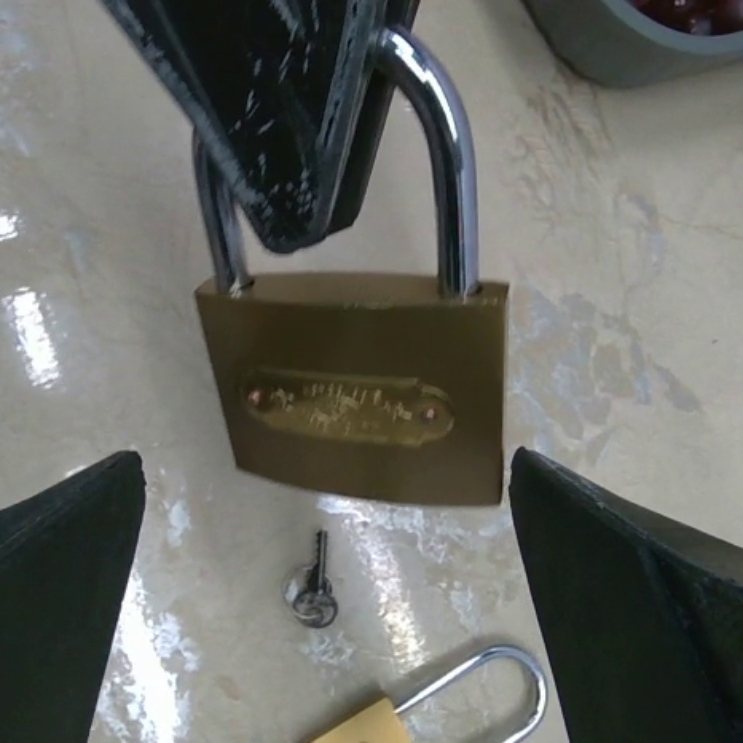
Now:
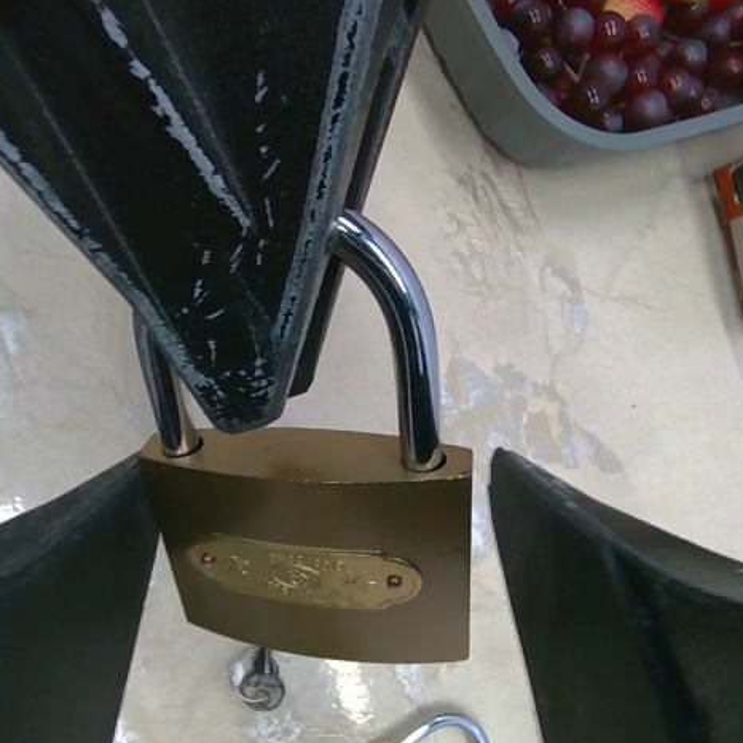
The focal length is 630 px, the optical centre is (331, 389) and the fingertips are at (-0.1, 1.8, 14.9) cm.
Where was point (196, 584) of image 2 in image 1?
[245, 424]
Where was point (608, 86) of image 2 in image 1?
out of view
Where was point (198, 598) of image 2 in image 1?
[246, 441]
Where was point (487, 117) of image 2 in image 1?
[560, 31]
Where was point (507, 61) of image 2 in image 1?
out of view
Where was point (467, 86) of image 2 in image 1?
[540, 0]
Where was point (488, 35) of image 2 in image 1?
out of view
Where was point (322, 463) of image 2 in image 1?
[363, 296]
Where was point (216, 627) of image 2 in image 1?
[261, 471]
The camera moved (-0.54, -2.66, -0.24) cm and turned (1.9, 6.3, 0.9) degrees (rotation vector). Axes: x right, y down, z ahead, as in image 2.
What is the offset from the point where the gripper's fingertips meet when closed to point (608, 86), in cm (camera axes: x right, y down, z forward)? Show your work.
Match in image 1: out of view, so can't triangulate
Depth by eye ≈ 30.8 cm
Right of the camera ≈ 13.7 cm
Down from the camera ≈ -15.0 cm
From the fingertips = (right, down, depth) − fingertips = (13.7, -15.0, 30.8) − (-0.1, 1.8, 14.9) = (13.8, -16.8, 15.9) cm
Between the fingers? no
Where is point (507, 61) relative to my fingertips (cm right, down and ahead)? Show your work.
Match in image 1: out of view, so can't triangulate
Depth by eye ≈ 27.9 cm
Right of the camera ≈ 7.9 cm
Down from the camera ≈ -14.7 cm
From the fingertips = (right, down, depth) − fingertips = (7.9, -14.7, 27.9) − (-0.1, 1.8, 14.9) = (8.0, -16.5, 13.0) cm
Between the fingers? no
